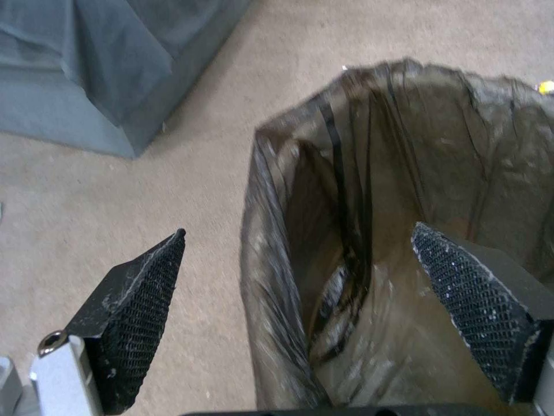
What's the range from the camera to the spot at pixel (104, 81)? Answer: 47.7 cm
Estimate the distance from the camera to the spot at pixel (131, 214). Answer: 52.9 cm
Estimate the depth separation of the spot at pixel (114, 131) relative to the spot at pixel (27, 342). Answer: 17.8 cm
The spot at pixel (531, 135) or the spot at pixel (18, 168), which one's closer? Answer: The spot at pixel (531, 135)
